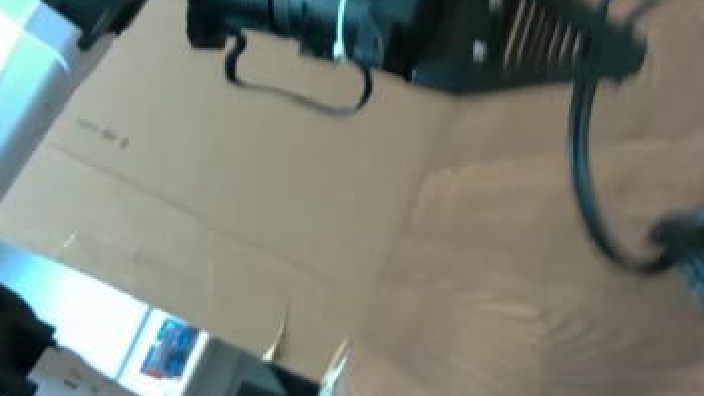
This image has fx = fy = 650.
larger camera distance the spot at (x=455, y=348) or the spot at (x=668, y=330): The spot at (x=455, y=348)
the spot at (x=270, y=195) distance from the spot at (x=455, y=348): 41.4 cm
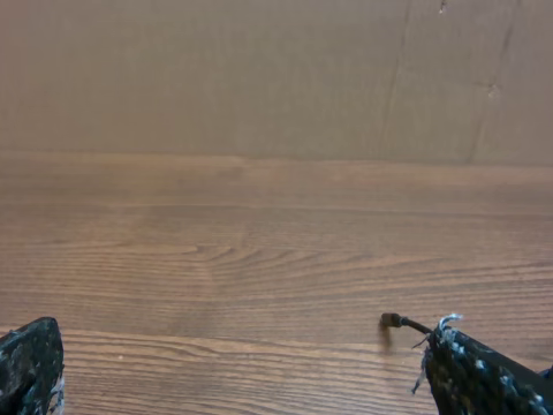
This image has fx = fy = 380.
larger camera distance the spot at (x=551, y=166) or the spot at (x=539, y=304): The spot at (x=551, y=166)
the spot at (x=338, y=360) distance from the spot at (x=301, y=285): 8.5 cm
